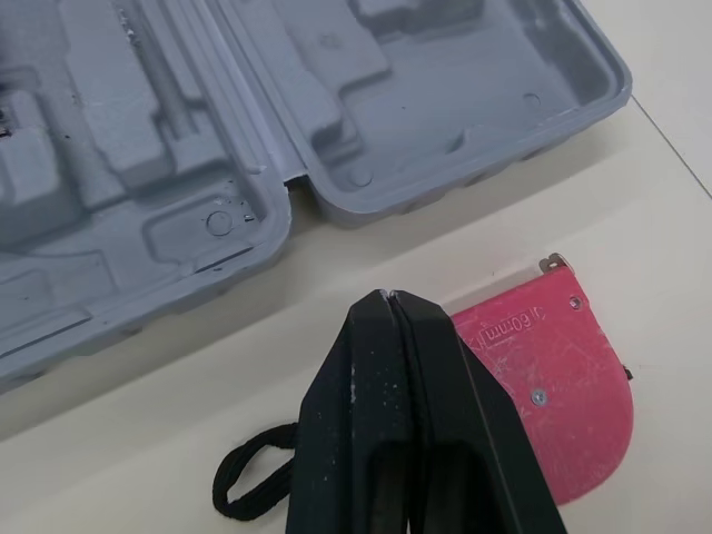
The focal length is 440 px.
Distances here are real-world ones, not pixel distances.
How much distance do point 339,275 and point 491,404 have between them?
76 mm

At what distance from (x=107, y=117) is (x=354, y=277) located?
0.276 feet

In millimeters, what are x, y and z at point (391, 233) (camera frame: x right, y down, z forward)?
(11, -11, 139)

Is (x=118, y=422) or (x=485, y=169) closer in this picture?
(x=118, y=422)

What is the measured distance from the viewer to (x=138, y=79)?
127mm

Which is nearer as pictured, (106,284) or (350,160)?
(106,284)

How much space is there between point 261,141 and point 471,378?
0.092 meters

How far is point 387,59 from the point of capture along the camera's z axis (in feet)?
0.511

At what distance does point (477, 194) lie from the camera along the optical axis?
148 mm

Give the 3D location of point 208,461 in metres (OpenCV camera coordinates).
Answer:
(-0.039, 0.050, 0.112)

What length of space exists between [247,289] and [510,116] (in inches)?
4.40

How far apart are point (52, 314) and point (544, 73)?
0.599 feet

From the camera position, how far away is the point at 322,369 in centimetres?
6.9

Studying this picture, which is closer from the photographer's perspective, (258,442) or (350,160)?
(258,442)

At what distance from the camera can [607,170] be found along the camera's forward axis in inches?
6.29

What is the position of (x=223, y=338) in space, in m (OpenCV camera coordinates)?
(-0.038, 0.020, 0.121)

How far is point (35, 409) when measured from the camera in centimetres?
10.9

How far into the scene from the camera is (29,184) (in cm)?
11.7

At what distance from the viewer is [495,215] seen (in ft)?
0.482

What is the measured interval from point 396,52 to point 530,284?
9.6cm

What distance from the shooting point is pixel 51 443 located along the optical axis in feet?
0.353

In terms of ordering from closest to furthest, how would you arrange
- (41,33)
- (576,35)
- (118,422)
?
(118,422)
(41,33)
(576,35)

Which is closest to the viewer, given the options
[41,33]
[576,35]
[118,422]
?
[118,422]
